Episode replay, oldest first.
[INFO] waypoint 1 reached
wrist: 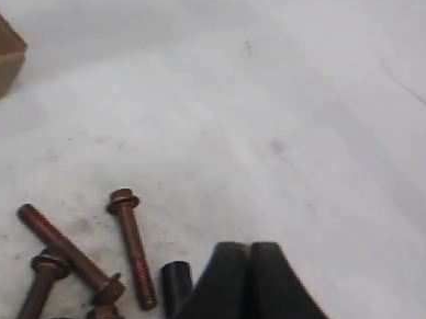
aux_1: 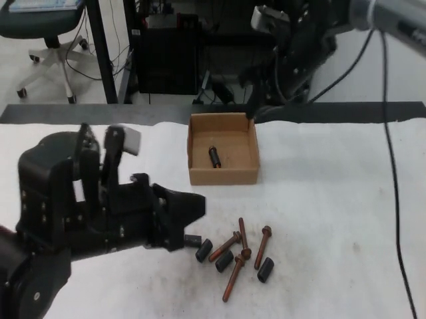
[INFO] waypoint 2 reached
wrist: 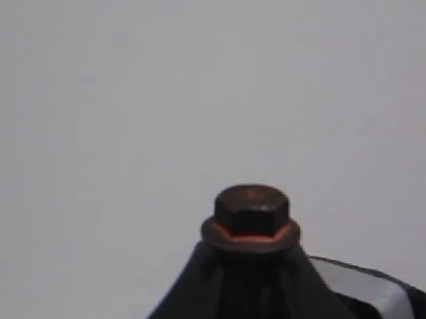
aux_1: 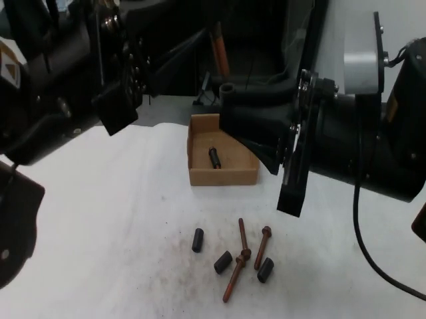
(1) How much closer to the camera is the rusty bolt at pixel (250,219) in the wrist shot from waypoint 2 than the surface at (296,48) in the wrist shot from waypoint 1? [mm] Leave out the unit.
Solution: 529
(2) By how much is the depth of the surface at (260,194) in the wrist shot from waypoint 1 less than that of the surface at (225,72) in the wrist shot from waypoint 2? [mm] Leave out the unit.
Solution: 189
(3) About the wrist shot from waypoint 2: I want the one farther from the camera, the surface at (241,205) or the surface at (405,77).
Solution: surface at (405,77)
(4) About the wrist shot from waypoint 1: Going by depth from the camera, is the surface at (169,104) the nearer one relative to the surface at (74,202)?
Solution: No.
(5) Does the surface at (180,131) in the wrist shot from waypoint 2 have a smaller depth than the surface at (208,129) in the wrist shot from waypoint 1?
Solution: No.
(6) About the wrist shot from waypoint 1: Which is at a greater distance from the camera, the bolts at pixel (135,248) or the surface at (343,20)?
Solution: surface at (343,20)
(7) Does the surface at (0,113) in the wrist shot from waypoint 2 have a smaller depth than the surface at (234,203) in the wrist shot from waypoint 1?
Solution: No.
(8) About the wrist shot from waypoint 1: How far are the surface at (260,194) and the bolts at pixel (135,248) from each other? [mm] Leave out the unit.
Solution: 136
